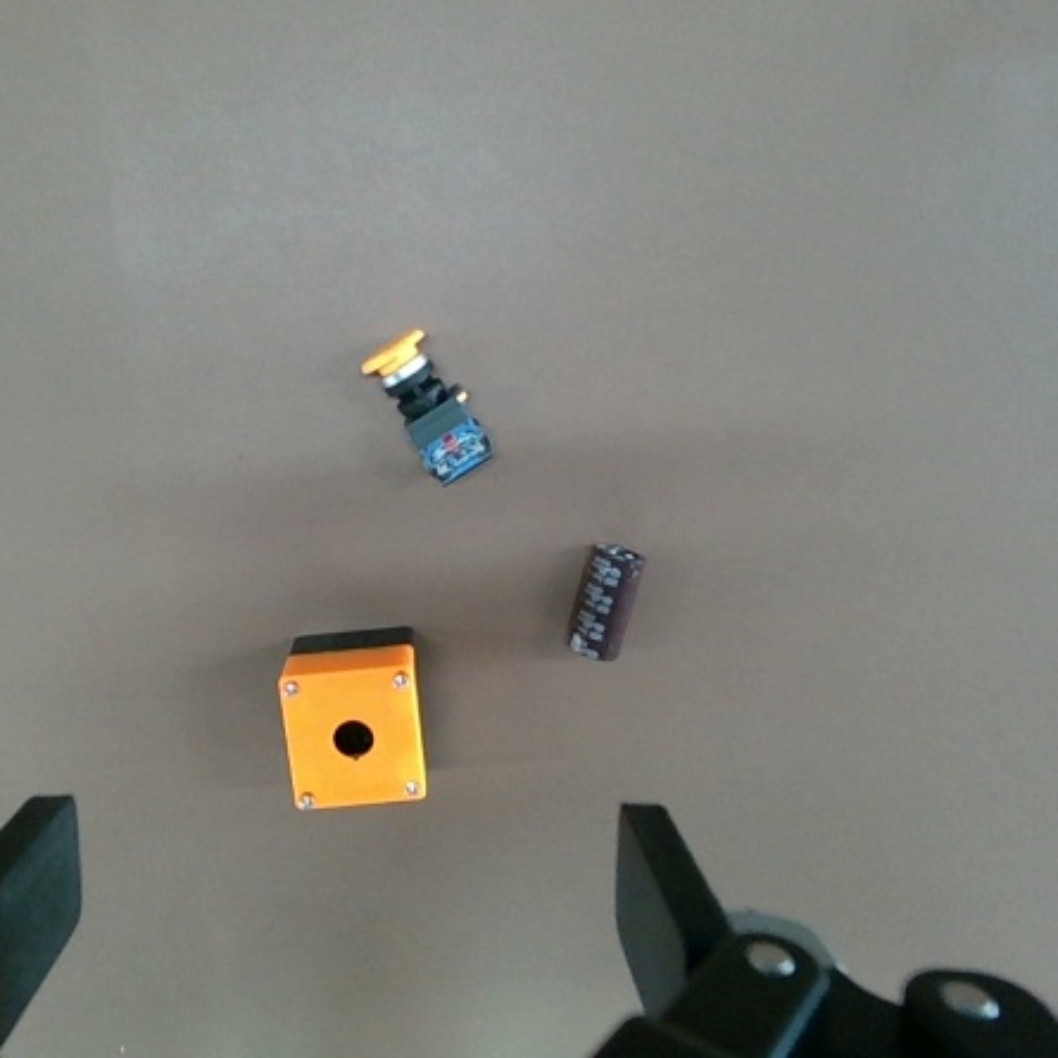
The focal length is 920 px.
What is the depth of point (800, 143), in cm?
48.7
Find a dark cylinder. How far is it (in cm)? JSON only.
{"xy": [609, 602], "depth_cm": 51.1}
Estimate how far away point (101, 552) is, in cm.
53.2
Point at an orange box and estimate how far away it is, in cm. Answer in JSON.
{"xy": [355, 719], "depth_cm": 48.7}
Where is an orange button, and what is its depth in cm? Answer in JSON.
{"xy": [426, 402], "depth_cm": 48.7}
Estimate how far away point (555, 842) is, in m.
0.572
